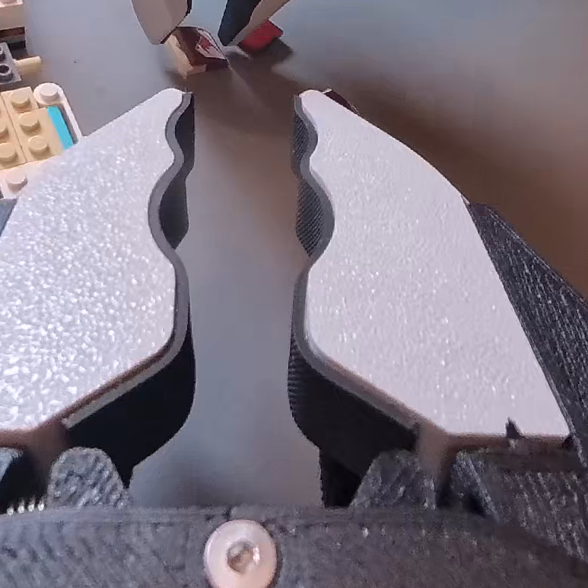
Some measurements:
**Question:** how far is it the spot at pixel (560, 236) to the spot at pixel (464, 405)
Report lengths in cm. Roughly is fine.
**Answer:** 17

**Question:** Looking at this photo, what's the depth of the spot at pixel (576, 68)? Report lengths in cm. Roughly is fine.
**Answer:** 27

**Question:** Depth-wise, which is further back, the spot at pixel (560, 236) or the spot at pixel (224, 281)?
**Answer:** spot at pixel (560, 236)

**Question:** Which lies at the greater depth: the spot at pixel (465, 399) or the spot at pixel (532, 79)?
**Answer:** spot at pixel (532, 79)

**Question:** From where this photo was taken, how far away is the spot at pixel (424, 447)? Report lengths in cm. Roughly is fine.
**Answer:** 7

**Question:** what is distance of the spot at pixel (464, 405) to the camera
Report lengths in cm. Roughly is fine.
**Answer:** 7

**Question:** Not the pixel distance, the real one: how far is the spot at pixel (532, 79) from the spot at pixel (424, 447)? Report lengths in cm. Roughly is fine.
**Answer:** 23

